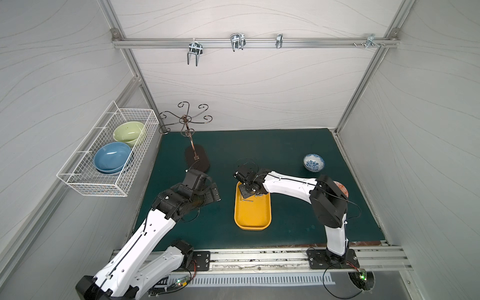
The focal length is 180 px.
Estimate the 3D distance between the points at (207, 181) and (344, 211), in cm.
42.4
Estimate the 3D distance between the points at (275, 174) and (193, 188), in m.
0.27
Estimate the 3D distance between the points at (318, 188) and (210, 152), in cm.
69.9
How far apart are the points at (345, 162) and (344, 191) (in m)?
0.24
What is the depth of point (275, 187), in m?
0.60
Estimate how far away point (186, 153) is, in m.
1.11
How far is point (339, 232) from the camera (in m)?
0.55
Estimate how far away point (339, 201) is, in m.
0.52
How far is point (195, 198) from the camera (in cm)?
58.4
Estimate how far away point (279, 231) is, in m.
0.83
